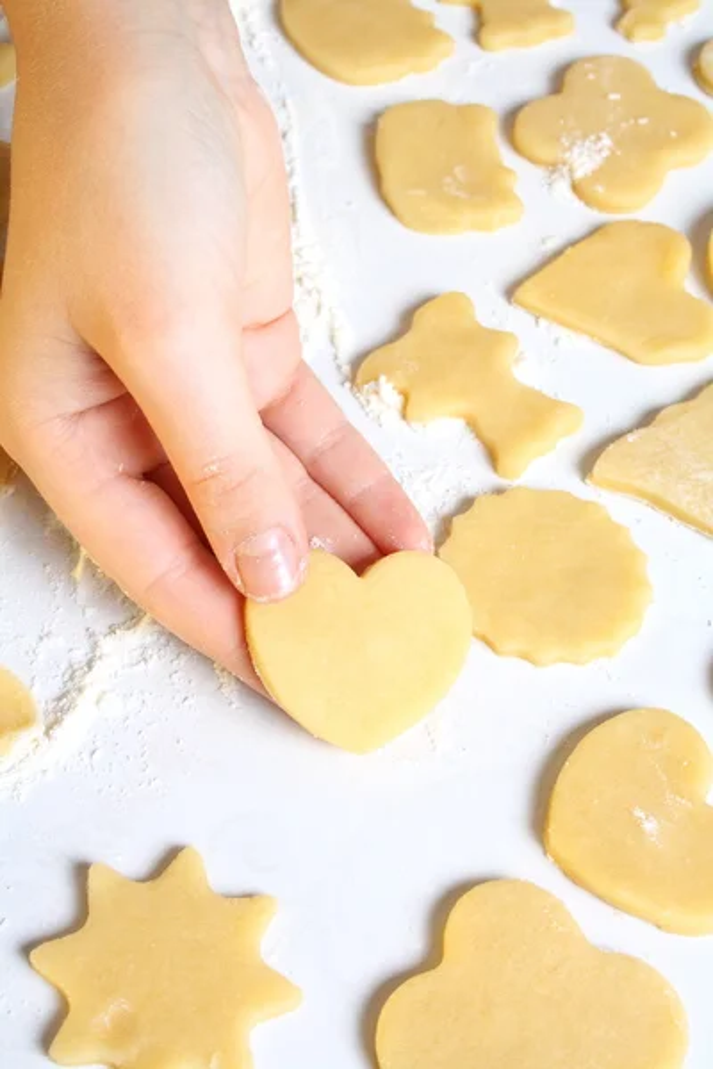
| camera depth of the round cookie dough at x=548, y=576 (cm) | 50.7 |
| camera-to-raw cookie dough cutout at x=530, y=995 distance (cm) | 44.0 |
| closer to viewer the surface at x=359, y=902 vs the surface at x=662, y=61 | surface at x=359, y=902 |
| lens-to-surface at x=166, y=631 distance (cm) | 50.7 |
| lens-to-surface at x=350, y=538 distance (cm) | 50.5 |
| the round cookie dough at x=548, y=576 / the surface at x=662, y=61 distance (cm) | 21.1 |
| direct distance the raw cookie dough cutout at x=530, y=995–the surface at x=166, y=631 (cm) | 12.8 |
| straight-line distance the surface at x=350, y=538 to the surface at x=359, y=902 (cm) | 9.1 |
